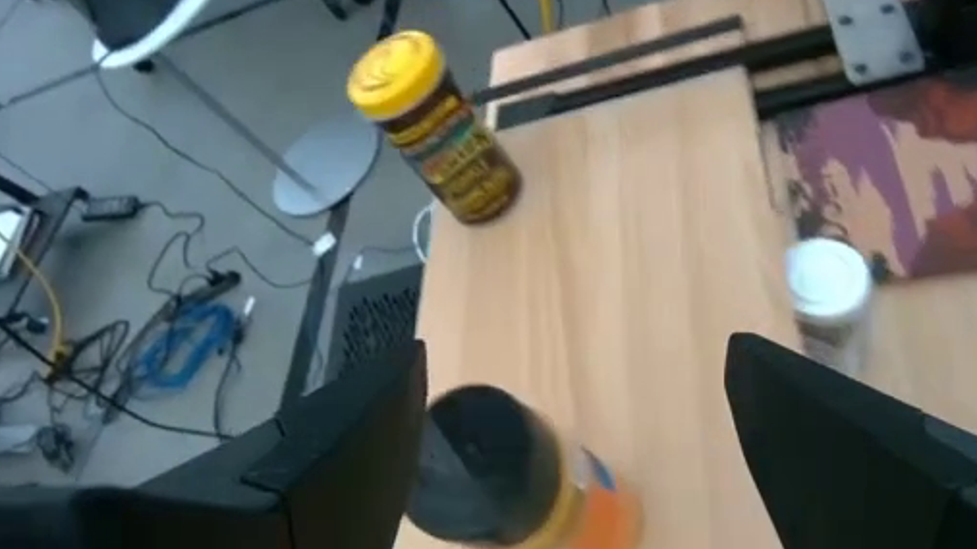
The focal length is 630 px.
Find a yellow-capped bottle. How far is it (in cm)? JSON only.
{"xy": [404, 93], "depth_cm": 29.0}
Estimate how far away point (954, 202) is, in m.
0.41
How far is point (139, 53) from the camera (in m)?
1.41
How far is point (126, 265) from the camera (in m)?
2.19
